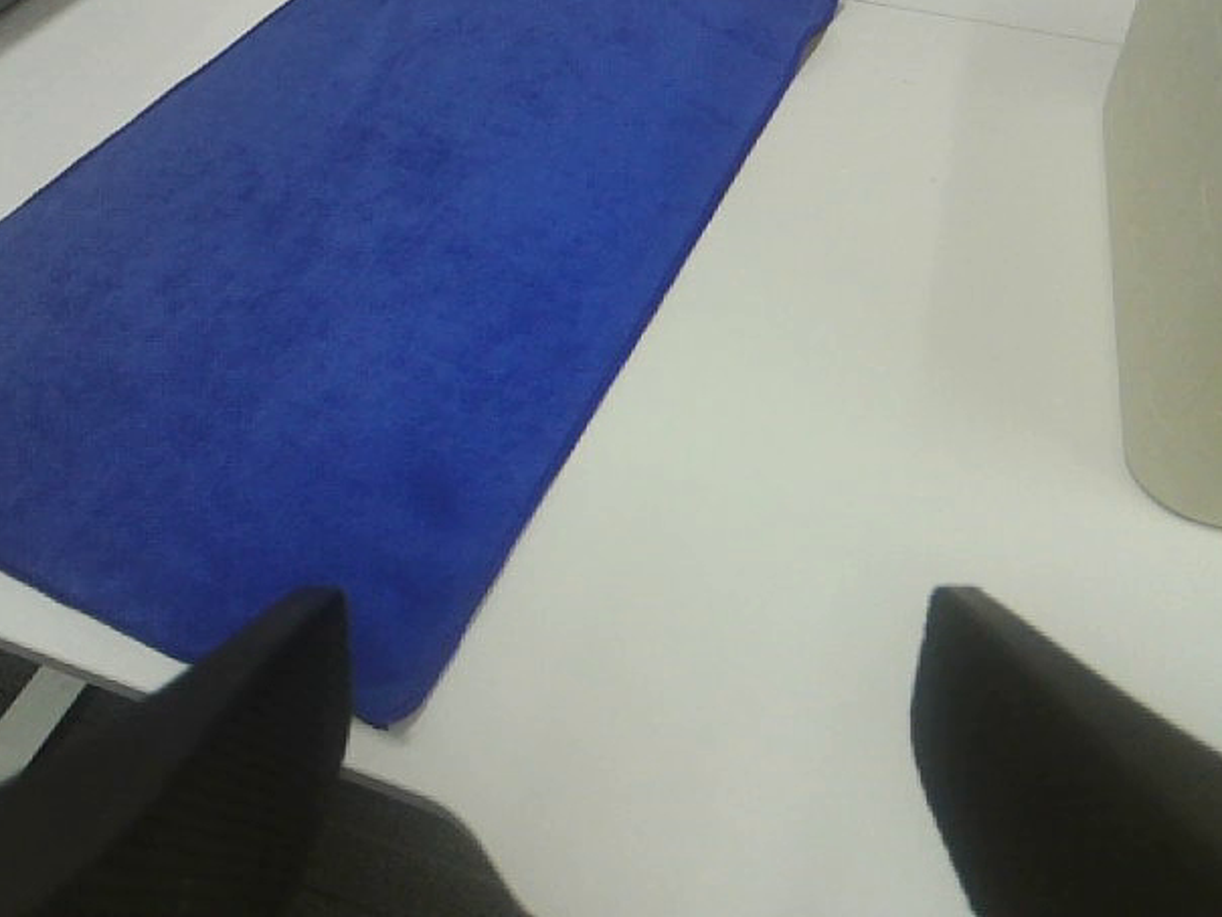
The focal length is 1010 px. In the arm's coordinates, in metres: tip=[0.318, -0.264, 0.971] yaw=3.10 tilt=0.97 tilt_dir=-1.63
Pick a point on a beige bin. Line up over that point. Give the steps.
Beige bin: at (1198, 249)
Spot straight below the gripper: below the image
Gap right in the image ≈ 0.220 m
Gap up in the image ≈ 0.216 m
Image right, in the arm's axes = (cos(yaw), sin(yaw)) = (cos(3.10), sin(3.10)) = (-0.999, 0.042)
Image up, in the arm's axes = (-sin(yaw), cos(yaw)) = (-0.042, -0.999)
Move = gap right * image right + gap up * image up = 0.220 * (-0.999, 0.042) + 0.216 * (-0.042, -0.999) = (-0.229, -0.207) m
Goal = tip + move = (0.318, -0.264) + (-0.229, -0.207) = (0.089, -0.471) m
Distance to move = sqrt((-0.229)^2 + (-0.207)^2) = 0.309 m
Lined up before the move (within 0.02 m)? 0.309 >= 0.02, so no
